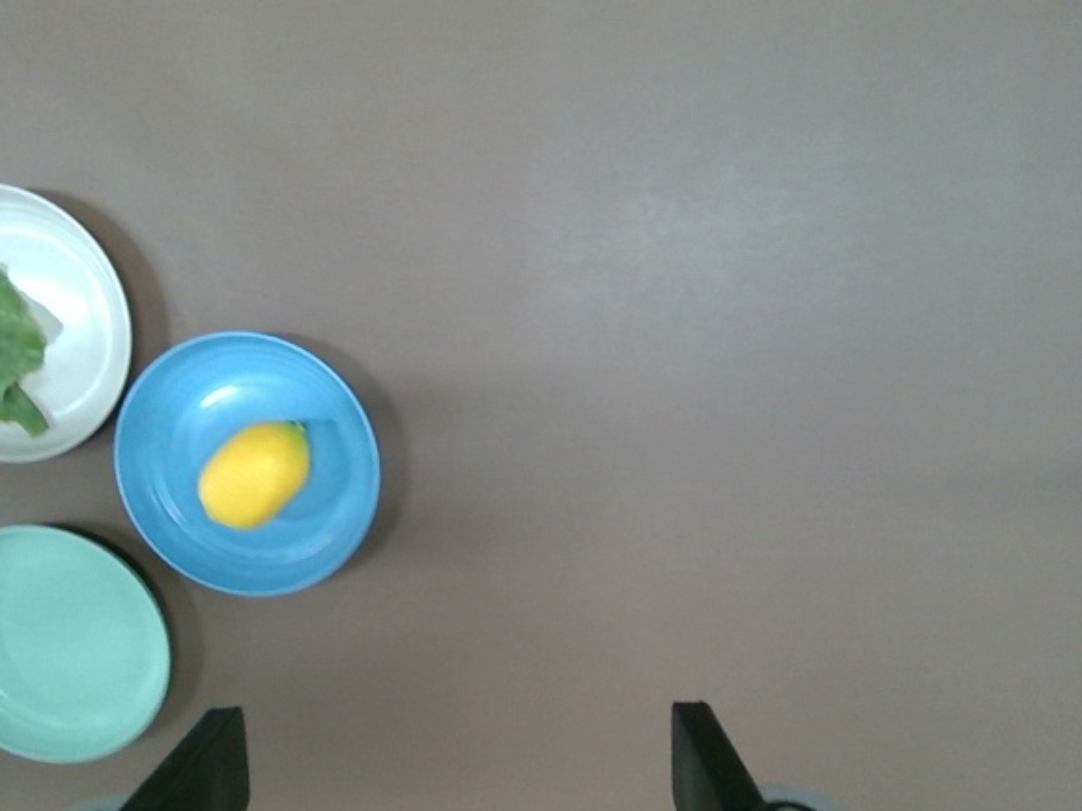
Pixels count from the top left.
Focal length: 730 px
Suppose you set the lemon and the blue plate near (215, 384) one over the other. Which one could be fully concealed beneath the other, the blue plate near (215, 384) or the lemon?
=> The lemon
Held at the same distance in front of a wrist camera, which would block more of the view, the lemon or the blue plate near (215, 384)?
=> The blue plate
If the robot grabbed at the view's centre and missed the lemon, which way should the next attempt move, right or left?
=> Left
